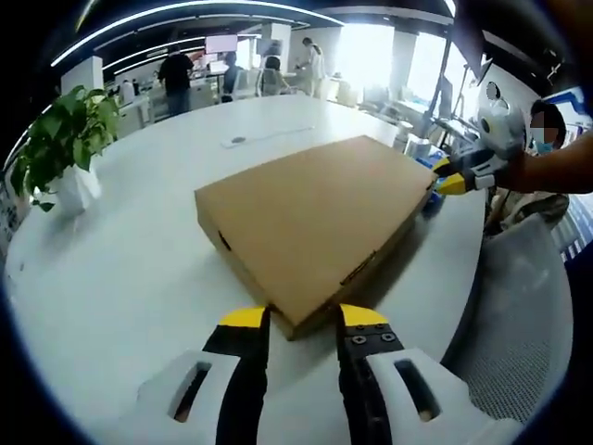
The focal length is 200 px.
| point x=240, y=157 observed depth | 40.3 cm |
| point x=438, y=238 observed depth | 27.8 cm |
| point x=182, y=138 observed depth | 49.0 cm |
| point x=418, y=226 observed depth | 29.4 cm |
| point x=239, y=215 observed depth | 14.6 cm |
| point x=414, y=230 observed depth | 28.7 cm |
